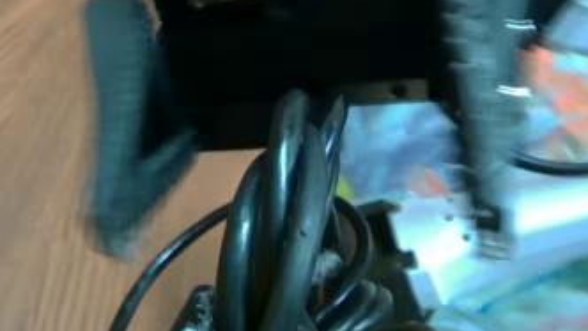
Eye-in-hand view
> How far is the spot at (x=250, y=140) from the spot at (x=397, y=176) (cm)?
94.4 cm
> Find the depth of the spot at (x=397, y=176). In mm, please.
1124 mm
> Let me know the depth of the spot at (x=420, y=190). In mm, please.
1145 mm
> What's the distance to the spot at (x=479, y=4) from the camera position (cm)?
14.4 cm
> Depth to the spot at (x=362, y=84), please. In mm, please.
189 mm
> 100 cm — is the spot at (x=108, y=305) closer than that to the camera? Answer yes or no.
Yes
